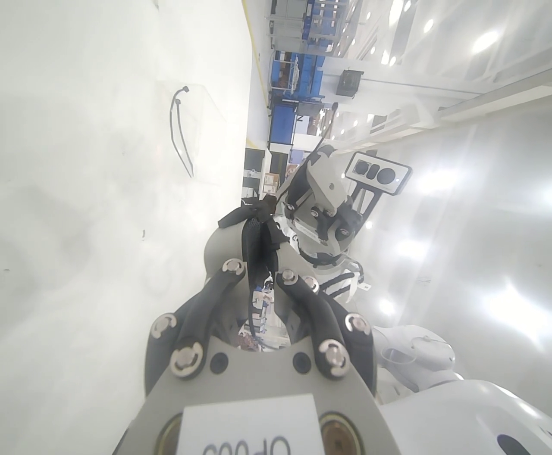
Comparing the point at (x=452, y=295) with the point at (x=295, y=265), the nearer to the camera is the point at (x=295, y=265).
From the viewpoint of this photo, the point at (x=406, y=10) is four hundred three centimetres away.
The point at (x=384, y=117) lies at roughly five hundred five centimetres from the camera.
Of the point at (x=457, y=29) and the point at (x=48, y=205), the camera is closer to the point at (x=48, y=205).
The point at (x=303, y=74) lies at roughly four hundred sixty centimetres from the camera.
